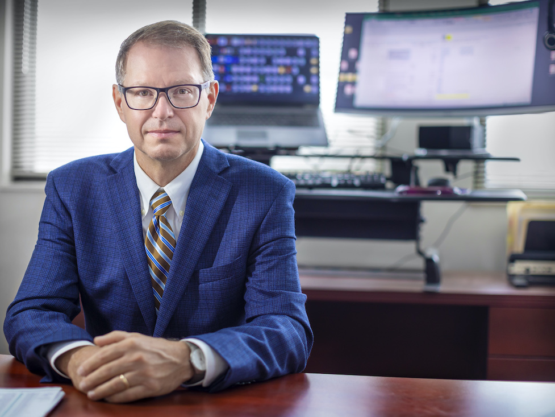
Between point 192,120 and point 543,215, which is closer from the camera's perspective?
point 192,120

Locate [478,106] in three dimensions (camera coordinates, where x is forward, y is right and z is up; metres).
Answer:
(1.71, 0.72, 0.37)

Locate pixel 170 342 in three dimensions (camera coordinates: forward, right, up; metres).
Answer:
(0.73, -0.17, -0.21)

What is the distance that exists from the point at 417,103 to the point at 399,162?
0.22 metres

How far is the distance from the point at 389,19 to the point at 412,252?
1.00m

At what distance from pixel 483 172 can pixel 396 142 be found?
0.40 m

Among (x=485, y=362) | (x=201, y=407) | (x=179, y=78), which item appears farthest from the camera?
(x=485, y=362)

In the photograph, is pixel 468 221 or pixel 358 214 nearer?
pixel 358 214

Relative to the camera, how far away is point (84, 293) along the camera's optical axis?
3.42 ft

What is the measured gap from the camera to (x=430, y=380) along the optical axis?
738 millimetres

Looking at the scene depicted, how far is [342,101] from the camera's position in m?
1.82

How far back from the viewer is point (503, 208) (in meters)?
2.09

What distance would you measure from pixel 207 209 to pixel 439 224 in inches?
54.8

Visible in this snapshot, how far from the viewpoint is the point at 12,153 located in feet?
7.90

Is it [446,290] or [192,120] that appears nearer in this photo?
[192,120]

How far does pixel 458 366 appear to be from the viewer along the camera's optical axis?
185 cm

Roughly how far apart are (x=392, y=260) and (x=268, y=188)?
123 cm

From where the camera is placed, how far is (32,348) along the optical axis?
741 millimetres

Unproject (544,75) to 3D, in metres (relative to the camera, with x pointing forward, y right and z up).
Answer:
(1.63, 0.90, 0.45)

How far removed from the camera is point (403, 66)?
176cm

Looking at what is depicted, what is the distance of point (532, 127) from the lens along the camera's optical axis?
207 centimetres

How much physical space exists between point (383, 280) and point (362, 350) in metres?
0.37

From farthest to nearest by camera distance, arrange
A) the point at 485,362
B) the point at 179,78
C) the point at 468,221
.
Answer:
1. the point at 468,221
2. the point at 485,362
3. the point at 179,78
